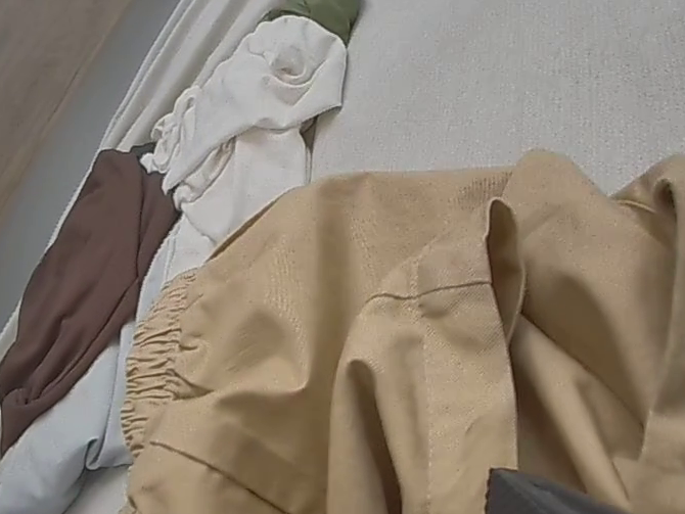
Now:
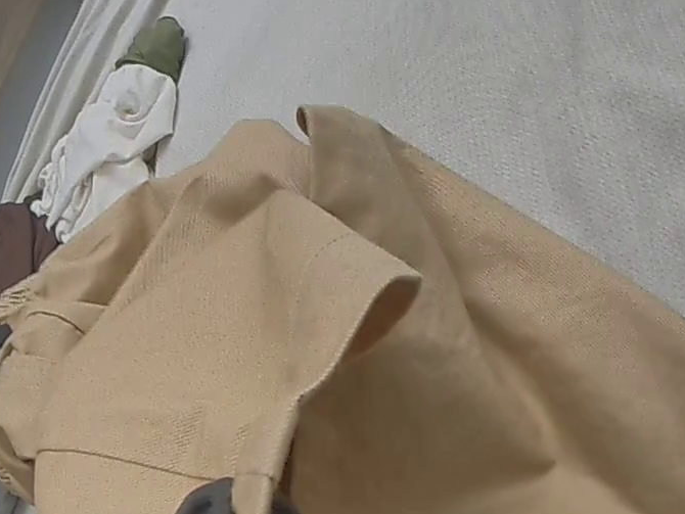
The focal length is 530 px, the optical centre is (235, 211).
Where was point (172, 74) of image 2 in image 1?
[342, 35]
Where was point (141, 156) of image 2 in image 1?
[298, 128]
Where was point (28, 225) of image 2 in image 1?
[136, 181]
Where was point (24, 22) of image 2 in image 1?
out of view
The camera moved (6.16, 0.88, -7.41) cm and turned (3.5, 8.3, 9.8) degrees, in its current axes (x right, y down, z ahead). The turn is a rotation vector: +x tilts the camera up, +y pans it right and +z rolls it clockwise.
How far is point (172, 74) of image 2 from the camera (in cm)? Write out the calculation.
Same point in image 1: (342, 35)
Lens distortion: too large to triangulate
Depth ~ 48.9 cm
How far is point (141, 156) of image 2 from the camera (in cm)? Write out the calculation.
Same point in image 1: (298, 128)
Lens distortion: small
Without the rotation = (298, 128) rotated by (-3.5, -8.3, -9.8) degrees = (209, 158)
Shift in x = 209 - 141 = 68 px
Pixels from centre = 209 - 235 = -26 px
Depth = (focal length * move right - pixels from centre * move ahead) / shift = (530 * 6.16 - (-26) * (-7.41)) / 68 = (3264.8 - 192.66) / 68 = 3072.14 / 68 = 45.2 cm
